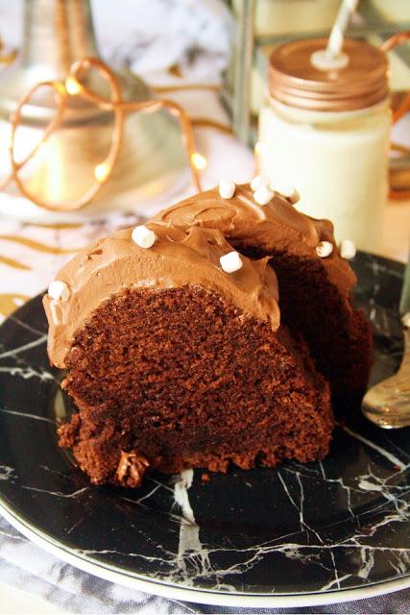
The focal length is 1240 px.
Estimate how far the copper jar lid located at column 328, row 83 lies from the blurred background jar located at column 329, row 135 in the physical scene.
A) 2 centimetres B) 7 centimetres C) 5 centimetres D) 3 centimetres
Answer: D
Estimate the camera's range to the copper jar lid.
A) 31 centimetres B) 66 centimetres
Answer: B
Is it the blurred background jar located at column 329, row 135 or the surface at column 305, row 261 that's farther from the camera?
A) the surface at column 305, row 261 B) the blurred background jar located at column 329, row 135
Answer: B
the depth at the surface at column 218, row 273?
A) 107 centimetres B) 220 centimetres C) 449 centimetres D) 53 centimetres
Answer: D
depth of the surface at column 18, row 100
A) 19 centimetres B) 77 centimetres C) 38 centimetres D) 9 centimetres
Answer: B
